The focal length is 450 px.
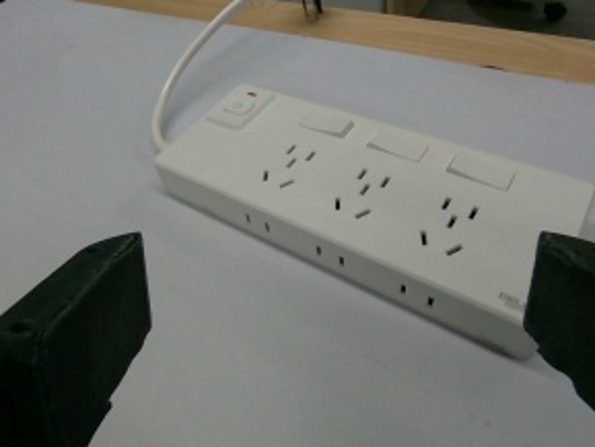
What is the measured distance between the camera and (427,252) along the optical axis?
0.190 m

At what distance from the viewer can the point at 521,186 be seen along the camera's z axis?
206 millimetres

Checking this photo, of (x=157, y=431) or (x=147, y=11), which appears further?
(x=147, y=11)

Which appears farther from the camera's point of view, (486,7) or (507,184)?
(486,7)

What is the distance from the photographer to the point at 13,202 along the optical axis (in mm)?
285

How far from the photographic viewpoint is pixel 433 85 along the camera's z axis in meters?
0.309

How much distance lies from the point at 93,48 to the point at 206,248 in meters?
0.289

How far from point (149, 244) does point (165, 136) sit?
9.6 centimetres

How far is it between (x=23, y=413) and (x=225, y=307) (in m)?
0.153

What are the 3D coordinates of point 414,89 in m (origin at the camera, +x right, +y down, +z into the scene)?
(0.081, -0.092, 0.308)

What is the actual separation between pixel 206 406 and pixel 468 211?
141 millimetres

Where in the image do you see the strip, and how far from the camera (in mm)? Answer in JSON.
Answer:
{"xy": [377, 213], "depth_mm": 208}

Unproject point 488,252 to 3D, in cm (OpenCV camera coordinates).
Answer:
(8.0, 1.2, 18.6)

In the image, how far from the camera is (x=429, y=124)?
0.925 ft

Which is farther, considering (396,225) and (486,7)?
(486,7)

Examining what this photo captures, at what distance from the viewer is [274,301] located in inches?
8.36

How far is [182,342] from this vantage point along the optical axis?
20.4 centimetres

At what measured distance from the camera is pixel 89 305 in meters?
0.071
